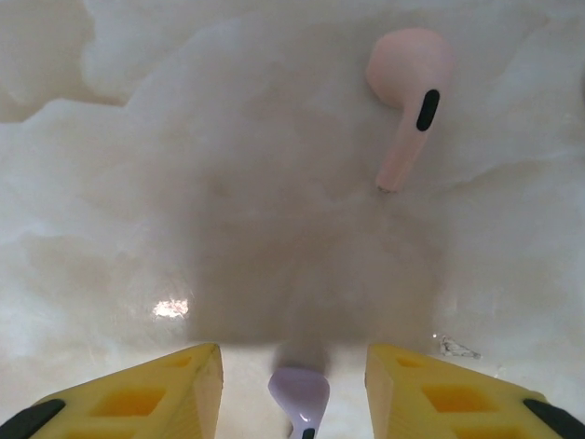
- I want to know how far the pale pink earbud at (x=404, y=98) is from the camera. Give it in millimeters. Reply in plain English.
- Roughly 74 mm.
- Camera distance of the lilac earbud at (x=300, y=394)? Give it in millimeters. Reply in plain English.
- 97 mm.
- Give an estimate of the distance between the pale pink earbud at (x=404, y=98) and the surface at (x=456, y=162). Give it in millimeters. Reply in plain English.
- That's roughly 22 mm.
- Depth of the surface at (x=110, y=322) minus depth of the surface at (x=179, y=380)? Give it in millimeters. Reply in plain English.
- The surface at (x=110, y=322) is farther by 32 mm.
- How far is the surface at (x=336, y=30) from where the picture was taken? Give it in millimeters. Reply in plain English.
- 79 mm from the camera.
- Give me the direct distance from the surface at (x=110, y=322) to the surface at (x=336, y=30). Give it in millimeters. Reply in plain English.
- Approximately 95 mm.
- Find the depth of the surface at (x=449, y=233). Give it in millimeters. Reply in plain English.
- It's roughly 90 mm from the lens.
- Give me the range from the camera to the surface at (x=277, y=264). Give it in millimeters. Reply in plain English.
- Around 95 mm.
